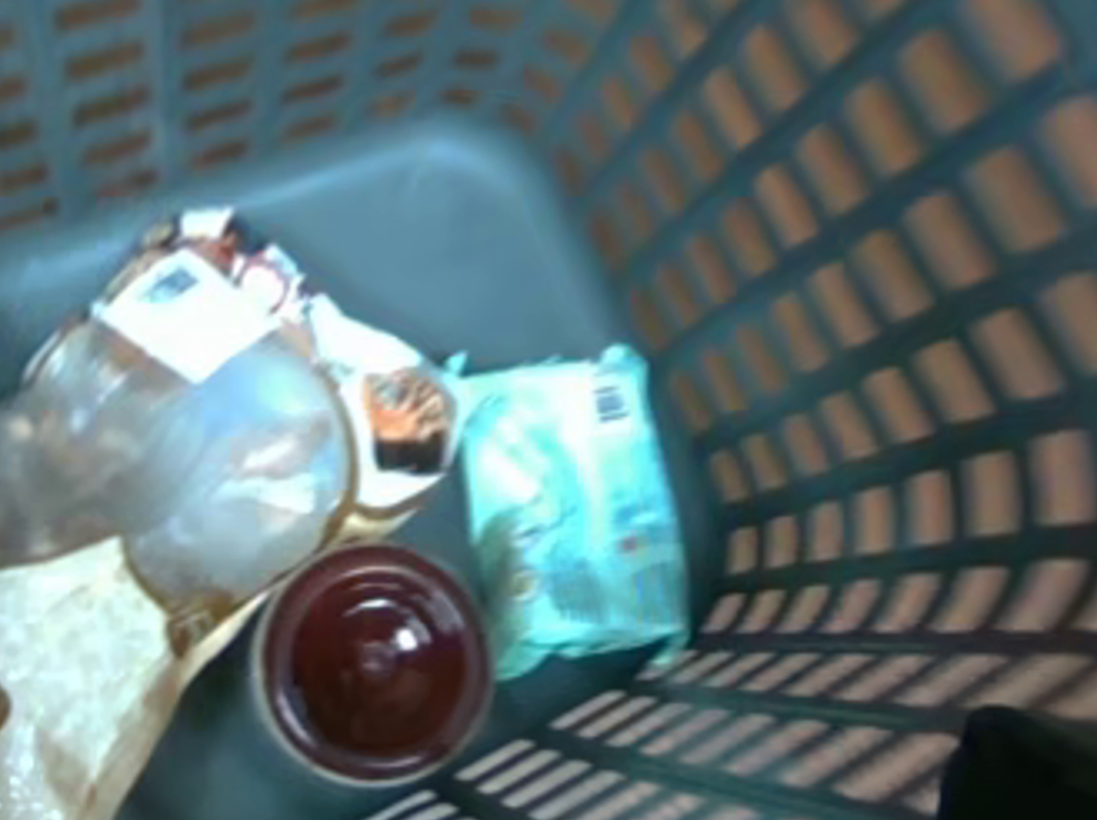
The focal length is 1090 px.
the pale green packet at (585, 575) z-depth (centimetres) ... 37
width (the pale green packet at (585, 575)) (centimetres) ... 7
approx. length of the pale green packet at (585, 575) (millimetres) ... 104
